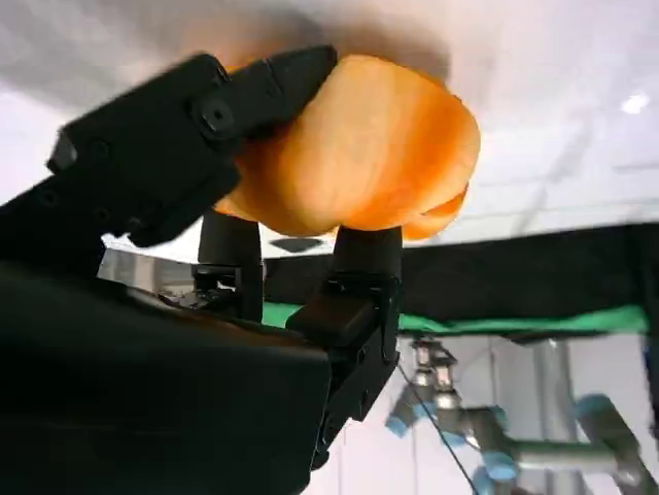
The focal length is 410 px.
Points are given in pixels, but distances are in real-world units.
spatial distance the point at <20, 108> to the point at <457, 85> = 17cm
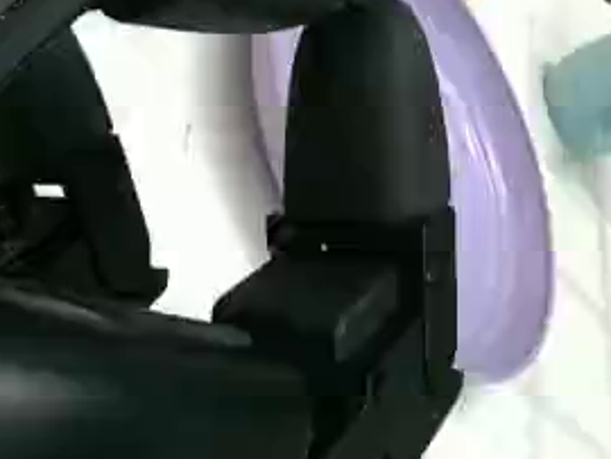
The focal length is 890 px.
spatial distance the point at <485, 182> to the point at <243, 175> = 16cm
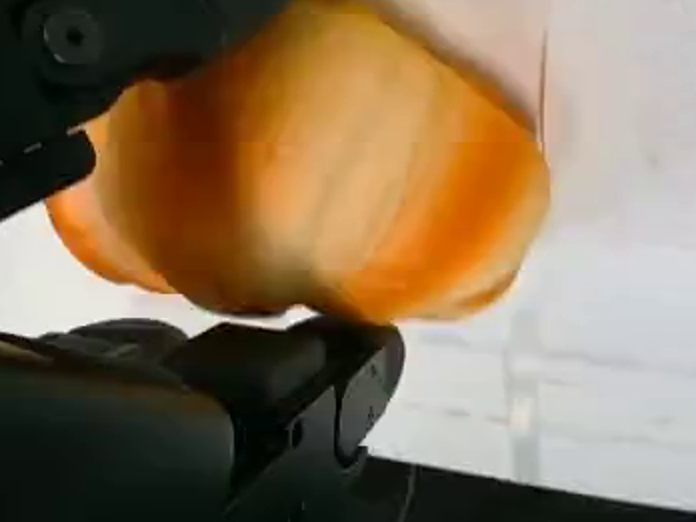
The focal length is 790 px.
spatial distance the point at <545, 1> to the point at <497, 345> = 16cm
